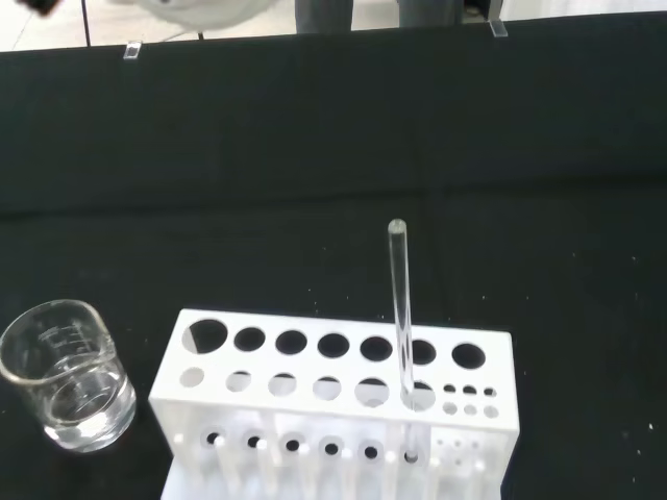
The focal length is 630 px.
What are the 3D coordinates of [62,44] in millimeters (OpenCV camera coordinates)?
(-945, -714, 2213)

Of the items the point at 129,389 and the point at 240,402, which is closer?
the point at 240,402

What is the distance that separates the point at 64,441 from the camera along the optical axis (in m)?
0.457

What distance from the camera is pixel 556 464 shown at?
1.481 feet

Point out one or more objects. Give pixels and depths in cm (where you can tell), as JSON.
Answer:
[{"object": "glass rod", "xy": [400, 314]}, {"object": "white test tube rack", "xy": [334, 401], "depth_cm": 39.0}]

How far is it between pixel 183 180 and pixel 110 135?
4.95 inches

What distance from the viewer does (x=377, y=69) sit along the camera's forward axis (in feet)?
2.677

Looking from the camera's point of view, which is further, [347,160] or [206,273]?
[347,160]

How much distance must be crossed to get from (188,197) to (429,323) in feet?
0.940

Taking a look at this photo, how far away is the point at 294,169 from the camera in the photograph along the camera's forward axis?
2.245 ft

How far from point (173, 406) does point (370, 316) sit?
0.649ft

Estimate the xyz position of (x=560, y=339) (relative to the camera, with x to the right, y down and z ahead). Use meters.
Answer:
(0.183, 0.072, 0.524)

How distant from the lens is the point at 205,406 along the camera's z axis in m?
0.396

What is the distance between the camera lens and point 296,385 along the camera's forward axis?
0.400 metres

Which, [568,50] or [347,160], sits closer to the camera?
[347,160]

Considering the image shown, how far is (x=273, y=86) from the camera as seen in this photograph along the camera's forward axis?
795 mm

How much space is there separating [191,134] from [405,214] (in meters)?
0.273

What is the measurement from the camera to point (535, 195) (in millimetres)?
643
